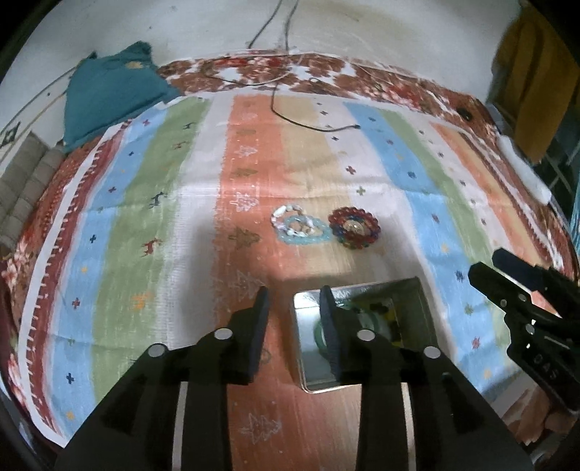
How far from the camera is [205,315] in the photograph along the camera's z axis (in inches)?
8.79

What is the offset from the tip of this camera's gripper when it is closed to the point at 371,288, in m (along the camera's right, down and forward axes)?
(0.081, 0.017, 0.088)

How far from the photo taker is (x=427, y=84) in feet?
2.428

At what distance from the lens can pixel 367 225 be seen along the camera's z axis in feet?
1.068

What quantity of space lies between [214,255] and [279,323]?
117 mm

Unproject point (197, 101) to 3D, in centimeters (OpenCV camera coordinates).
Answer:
(-26.7, -37.9, 49.0)

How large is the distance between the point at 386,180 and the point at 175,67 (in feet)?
2.916

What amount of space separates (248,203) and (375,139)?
0.347 meters

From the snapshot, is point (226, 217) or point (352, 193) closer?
point (226, 217)

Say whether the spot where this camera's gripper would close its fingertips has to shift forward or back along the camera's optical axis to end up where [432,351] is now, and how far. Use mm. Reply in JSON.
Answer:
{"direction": "back", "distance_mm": 68}

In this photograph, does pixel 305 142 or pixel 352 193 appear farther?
pixel 305 142

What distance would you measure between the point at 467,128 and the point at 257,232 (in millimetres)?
1040

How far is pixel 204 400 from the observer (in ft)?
0.151

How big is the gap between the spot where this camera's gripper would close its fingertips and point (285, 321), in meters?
0.120

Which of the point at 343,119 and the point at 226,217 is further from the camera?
the point at 343,119

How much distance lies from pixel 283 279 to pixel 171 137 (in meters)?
0.399

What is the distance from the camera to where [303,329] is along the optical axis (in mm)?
229

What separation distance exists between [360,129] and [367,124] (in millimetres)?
46

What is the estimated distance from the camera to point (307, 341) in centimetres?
22.4

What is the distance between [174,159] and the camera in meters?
0.359

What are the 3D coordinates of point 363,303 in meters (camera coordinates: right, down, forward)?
(0.083, 0.077, 0.251)

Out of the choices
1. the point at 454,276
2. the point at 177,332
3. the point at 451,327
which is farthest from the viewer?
the point at 454,276

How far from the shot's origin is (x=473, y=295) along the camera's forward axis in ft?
0.892

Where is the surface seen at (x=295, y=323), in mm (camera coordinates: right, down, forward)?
(2, 72, 181)

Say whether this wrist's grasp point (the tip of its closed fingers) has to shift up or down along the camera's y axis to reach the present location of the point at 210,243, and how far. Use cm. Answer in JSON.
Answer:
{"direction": "up", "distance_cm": 2.9}

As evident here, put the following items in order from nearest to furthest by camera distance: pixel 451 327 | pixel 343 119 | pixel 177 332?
1. pixel 177 332
2. pixel 451 327
3. pixel 343 119

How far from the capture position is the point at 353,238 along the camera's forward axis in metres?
0.312
